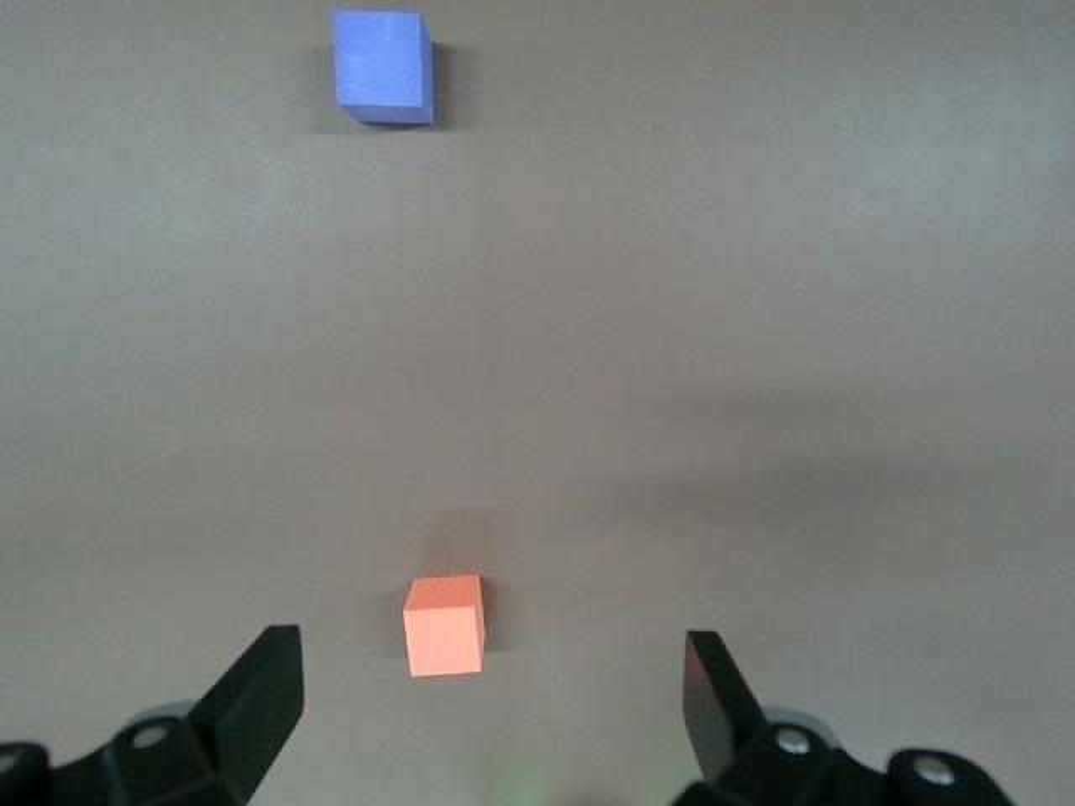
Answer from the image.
[request] With respect to the picture, does the blue block at (382, 46) head down or up to reach the orange block at (442, 612)?
[reply] down
[request] Is the orange block at (442, 612) too wide to fit between gripper fingers that open to 3.9 inches? Write 1 for yes and 0 for no.
[reply] 0
